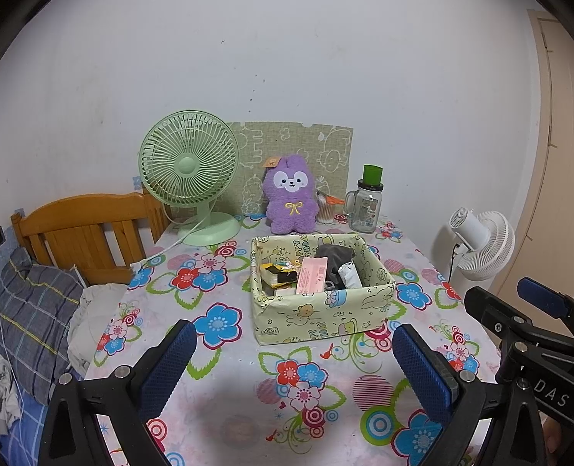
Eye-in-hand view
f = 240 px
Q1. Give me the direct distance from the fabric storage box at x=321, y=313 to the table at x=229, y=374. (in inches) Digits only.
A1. 6.0

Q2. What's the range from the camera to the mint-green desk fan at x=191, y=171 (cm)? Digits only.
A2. 43.6

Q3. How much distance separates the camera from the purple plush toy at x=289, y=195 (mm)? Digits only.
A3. 604

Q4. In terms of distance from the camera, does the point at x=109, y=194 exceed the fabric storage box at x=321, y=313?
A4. Yes.

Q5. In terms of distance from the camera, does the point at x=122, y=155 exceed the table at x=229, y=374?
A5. Yes.

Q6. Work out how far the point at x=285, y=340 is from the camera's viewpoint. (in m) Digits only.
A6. 0.311

